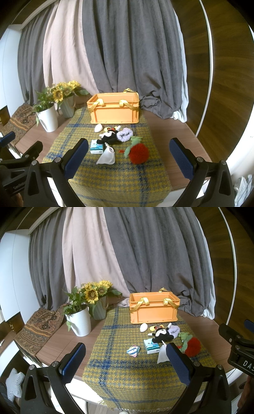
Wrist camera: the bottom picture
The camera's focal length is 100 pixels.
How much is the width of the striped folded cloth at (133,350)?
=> 1.6 in.
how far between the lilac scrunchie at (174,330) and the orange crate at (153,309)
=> 6.7 in.
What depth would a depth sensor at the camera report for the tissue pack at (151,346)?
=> 14.2 in.
